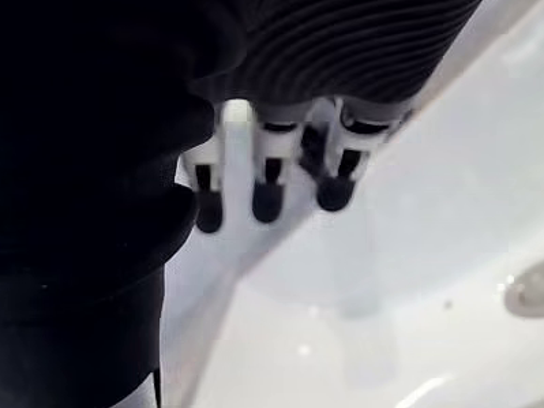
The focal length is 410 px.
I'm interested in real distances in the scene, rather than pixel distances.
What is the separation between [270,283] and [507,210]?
0.650 ft

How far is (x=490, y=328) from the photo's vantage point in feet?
0.961

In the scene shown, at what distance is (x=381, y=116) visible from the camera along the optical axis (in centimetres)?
10.1

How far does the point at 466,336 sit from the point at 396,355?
0.173 ft

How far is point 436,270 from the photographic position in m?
0.338

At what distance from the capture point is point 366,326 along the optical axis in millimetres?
359

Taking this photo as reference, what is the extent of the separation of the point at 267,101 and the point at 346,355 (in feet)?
0.979

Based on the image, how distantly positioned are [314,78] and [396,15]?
0.020 metres

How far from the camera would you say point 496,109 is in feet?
0.998

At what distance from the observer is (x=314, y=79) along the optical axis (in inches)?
3.42

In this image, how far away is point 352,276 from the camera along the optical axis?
36.1 centimetres

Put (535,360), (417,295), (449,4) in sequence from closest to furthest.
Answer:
(449,4) < (535,360) < (417,295)

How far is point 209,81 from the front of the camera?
0.251ft

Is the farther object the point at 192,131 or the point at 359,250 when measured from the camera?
the point at 359,250

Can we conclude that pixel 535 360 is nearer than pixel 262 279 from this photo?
Yes

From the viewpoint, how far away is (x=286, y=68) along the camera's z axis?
0.271 ft

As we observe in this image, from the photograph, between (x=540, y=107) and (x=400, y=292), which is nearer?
(x=540, y=107)

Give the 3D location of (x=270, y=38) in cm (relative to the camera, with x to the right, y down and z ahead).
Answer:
(-0.1, -2.8, 7.4)

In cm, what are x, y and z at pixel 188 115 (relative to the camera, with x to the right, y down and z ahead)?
(-1.3, -1.3, 6.2)

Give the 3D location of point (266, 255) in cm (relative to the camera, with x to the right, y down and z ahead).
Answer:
(-0.6, 4.9, 38.6)

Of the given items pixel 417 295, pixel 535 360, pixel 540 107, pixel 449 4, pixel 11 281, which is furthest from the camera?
pixel 417 295

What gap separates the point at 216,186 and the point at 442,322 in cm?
25.1

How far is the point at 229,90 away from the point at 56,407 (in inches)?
2.58
